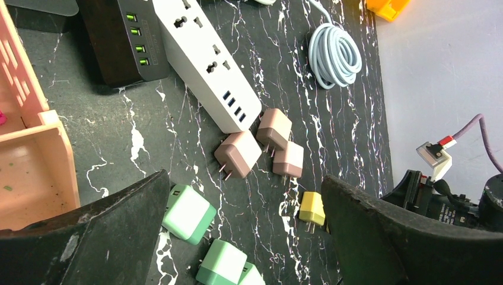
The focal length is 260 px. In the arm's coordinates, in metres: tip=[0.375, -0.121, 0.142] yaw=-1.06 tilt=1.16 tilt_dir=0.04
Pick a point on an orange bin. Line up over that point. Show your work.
Orange bin: at (39, 192)
Going straight down, the gripper lands at: (146, 171)
Gap right in the picture ~ -0.078 m
Gap up in the picture ~ -0.014 m
Picture right, in the arm's axes = (cos(yaw), sin(yaw)) = (cos(-1.06), sin(-1.06)) = (0.489, -0.872)
Picture up, in the arm's axes = (-sin(yaw), cos(yaw)) = (0.872, 0.489)
Move = gap right * picture right + gap up * picture up = -0.078 * (0.489, -0.872) + (-0.014) * (0.872, 0.489) = (-0.050, 0.061) m
Goal = tip + move = (0.375, -0.121) + (-0.050, 0.061) = (0.325, -0.060) m
Distance to move = sqrt((-0.050)**2 + 0.061**2) = 0.079 m
Lined up already (within 0.02 m)? 0.079 >= 0.02, so no
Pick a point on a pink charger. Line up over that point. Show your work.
Pink charger: at (238, 151)
Going straight down, the gripper lands at: (146, 171)
Gap right in the picture ~ 0.091 m
Gap up in the picture ~ 0.021 m
Picture right, in the arm's axes = (cos(yaw), sin(yaw)) = (cos(-1.06), sin(-1.06)) = (0.489, -0.872)
Picture up, in the arm's axes = (-sin(yaw), cos(yaw)) = (0.872, 0.489)
Move = gap right * picture right + gap up * picture up = 0.091 * (0.489, -0.872) + 0.021 * (0.872, 0.489) = (0.063, -0.069) m
Goal = tip + move = (0.375, -0.121) + (0.063, -0.069) = (0.438, -0.190) m
Distance to move = sqrt(0.063**2 + (-0.069)**2) = 0.093 m
Lined up already (within 0.02 m)? 0.093 >= 0.02, so no
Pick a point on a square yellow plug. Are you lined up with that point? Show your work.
Square yellow plug: at (311, 215)
Going straight down, the gripper lands at: (146, 171)
Gap right in the picture ~ 0.250 m
Gap up in the picture ~ -0.069 m
Picture right, in the arm's axes = (cos(yaw), sin(yaw)) = (cos(-1.06), sin(-1.06)) = (0.489, -0.872)
Picture up, in the arm's axes = (-sin(yaw), cos(yaw)) = (0.872, 0.489)
Move = gap right * picture right + gap up * picture up = 0.250 * (0.489, -0.872) + (-0.069) * (0.872, 0.489) = (0.062, -0.252) m
Goal = tip + move = (0.375, -0.121) + (0.062, -0.252) = (0.437, -0.373) m
Distance to move = sqrt(0.062**2 + (-0.252)**2) = 0.260 m
Lined up (within 0.02 m)? 0.260 >= 0.02, so no
